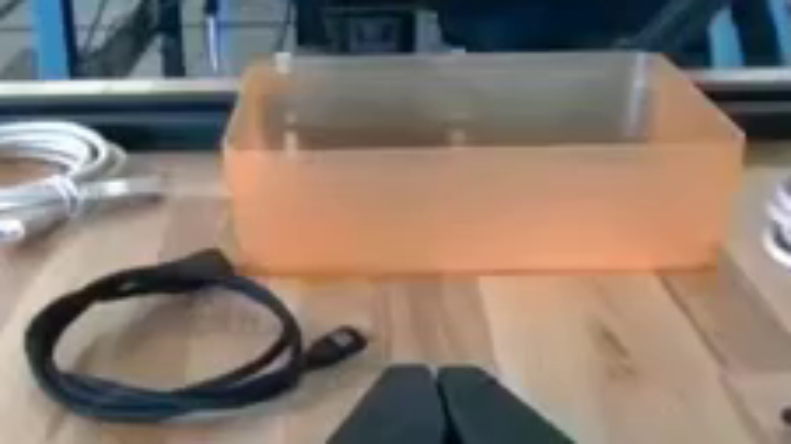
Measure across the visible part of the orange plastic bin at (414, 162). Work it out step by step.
Physical size: about 24.4 cm
Opposite edges: (225, 167), (740, 160)
Size in the image = sqrt((740 - 225)^2 + (167 - 160)^2) = 515 px
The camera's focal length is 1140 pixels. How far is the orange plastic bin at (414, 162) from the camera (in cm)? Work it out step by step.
Distance from the camera = focal length * physical size / size in the image = 1140 * 24.4 / 515 = 54.0 cm
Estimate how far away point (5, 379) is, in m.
0.481
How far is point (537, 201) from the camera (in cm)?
53.3
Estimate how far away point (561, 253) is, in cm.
55.1
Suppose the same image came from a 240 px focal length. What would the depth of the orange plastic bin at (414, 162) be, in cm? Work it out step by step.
Distance from the camera = focal length * physical size / size in the image = 240 * 24.4 / 515 = 11.4 cm
